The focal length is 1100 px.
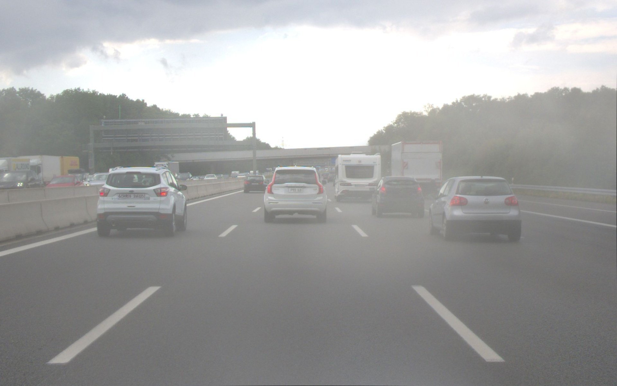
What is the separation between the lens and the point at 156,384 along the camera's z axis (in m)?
7.98

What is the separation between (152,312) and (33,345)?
2378 mm

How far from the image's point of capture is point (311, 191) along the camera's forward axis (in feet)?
105

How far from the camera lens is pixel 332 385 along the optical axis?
794 centimetres

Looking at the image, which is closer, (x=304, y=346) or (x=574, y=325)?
(x=304, y=346)

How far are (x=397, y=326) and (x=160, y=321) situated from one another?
8.15 feet

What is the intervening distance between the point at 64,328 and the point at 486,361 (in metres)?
4.33

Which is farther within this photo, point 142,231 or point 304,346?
point 142,231

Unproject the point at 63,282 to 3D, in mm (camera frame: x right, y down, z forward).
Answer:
(-3393, 1294, 15401)

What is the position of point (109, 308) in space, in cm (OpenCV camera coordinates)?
(-218, 132, 1222)

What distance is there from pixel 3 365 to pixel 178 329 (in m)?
2.37

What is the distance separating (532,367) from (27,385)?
390 centimetres

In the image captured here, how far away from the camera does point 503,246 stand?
77.1 ft

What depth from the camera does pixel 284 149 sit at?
32.2 metres

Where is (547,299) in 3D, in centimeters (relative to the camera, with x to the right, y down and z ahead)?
(295, 134, 1348)

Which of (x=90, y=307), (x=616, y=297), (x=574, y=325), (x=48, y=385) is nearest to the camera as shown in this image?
(x=48, y=385)

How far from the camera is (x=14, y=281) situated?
15.5m

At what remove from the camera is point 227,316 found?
38.7 ft

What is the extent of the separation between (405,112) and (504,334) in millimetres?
56552

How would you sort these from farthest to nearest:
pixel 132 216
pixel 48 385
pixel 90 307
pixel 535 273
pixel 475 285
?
pixel 132 216 → pixel 535 273 → pixel 475 285 → pixel 90 307 → pixel 48 385

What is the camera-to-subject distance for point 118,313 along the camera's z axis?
39.2 ft

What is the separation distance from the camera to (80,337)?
994cm

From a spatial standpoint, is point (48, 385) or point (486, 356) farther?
point (486, 356)
